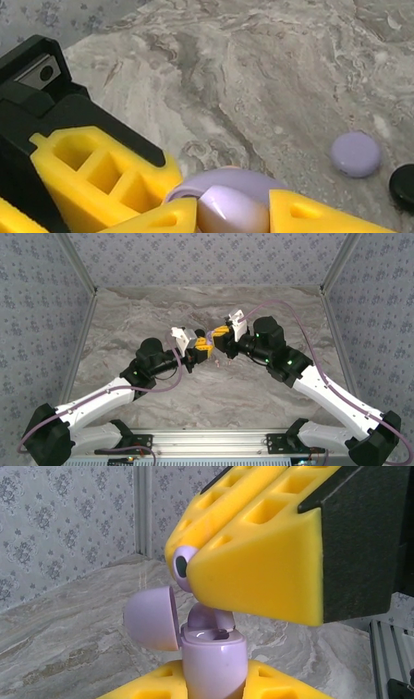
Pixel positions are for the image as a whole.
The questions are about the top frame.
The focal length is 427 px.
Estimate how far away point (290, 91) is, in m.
0.533
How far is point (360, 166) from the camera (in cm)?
42.1
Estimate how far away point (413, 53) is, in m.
0.542
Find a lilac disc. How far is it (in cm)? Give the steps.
Location: (355, 153)
Edge pixels: (330, 154), (380, 154)
Size in pixels = 380 - 330 = 50 px
True size ≈ 4.9 cm
Distance = focal length · true size / size in pixels = 427 · 4.9 / 50 = 41.8 cm
